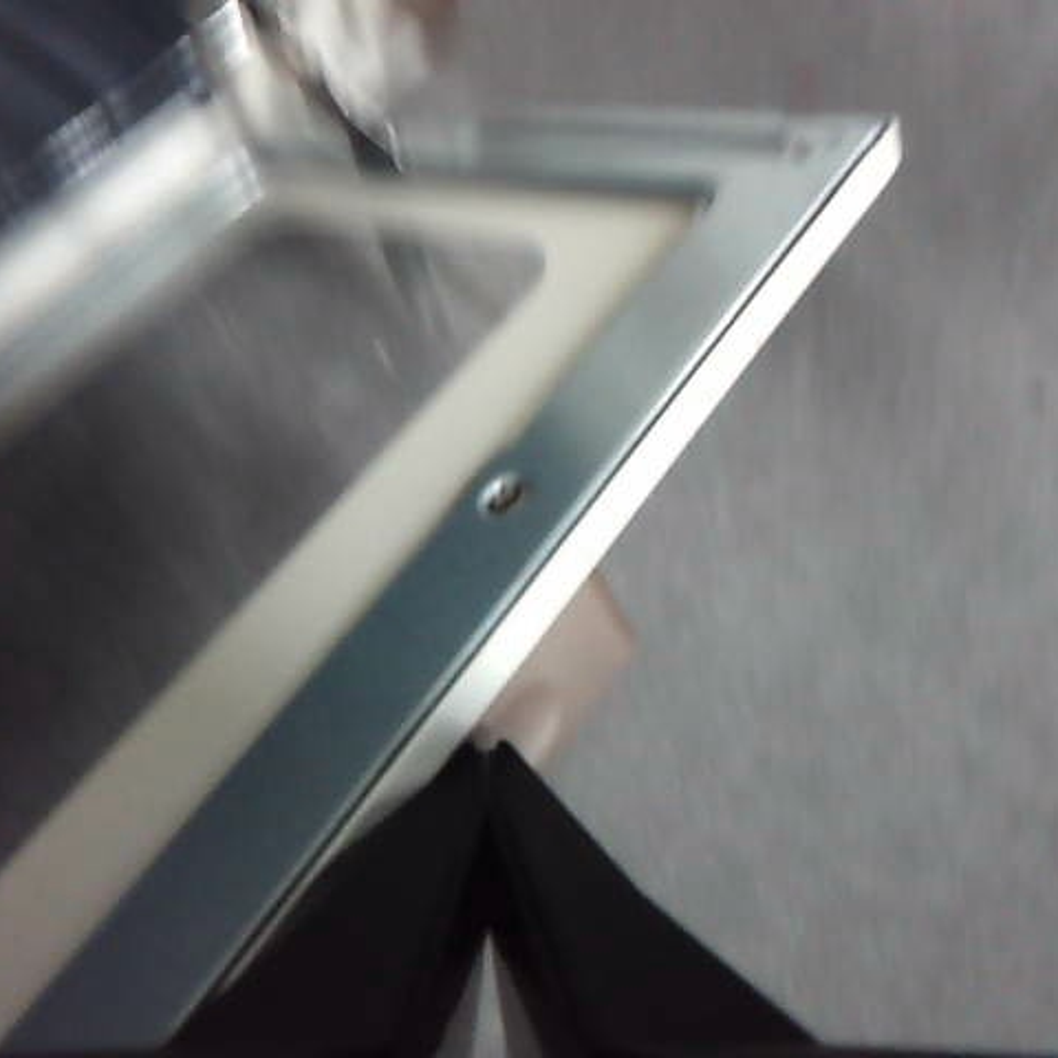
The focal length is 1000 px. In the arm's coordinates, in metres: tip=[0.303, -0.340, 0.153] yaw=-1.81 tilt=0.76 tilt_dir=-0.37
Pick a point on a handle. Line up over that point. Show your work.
Handle: pixel (571, 664)
Going straight down, the gripper lands at: (427, 857)
Gap right in the picture ≈ 0.009 m
Gap up in the picture ≈ 0.013 m
Picture right, in the arm's axes = (cos(yaw), sin(yaw)) = (cos(-1.81), sin(-1.81)) = (-0.237, -0.972)
Picture up, in the arm's axes = (-sin(yaw), cos(yaw)) = (0.972, -0.237)
Move = gap right · picture right + gap up · picture up = 0.009 · (-0.237, -0.972) + 0.013 · (0.972, -0.237) = (0.011, -0.012) m
New position = tip + move = (0.303, -0.340) + (0.011, -0.012) = (0.314, -0.352) m
Distance to move = √(0.011² + (-0.012)²) = 0.016 m
Lined up before moving (within 0.02 m)? 0.016 < 0.02, so yes
